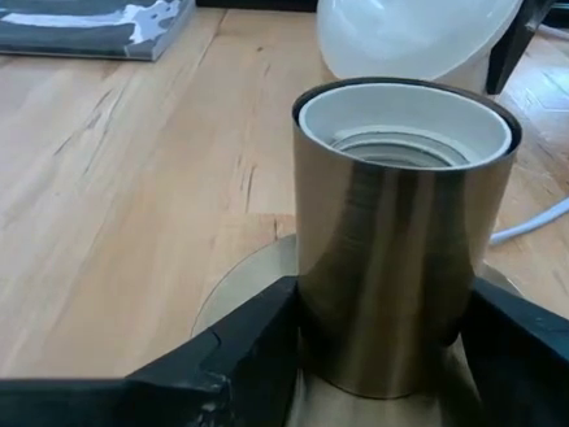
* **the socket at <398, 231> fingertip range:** 0.04 metres.
